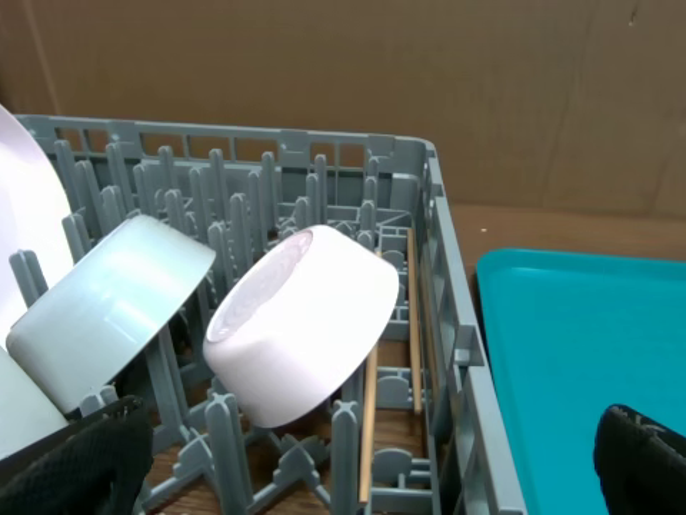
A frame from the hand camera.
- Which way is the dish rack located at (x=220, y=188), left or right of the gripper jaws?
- left
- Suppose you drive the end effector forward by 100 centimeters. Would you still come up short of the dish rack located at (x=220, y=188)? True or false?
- false
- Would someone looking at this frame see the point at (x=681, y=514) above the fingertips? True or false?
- false
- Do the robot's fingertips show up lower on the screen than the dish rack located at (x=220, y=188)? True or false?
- true
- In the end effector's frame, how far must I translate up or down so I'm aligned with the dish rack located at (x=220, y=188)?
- down 7.8 centimeters
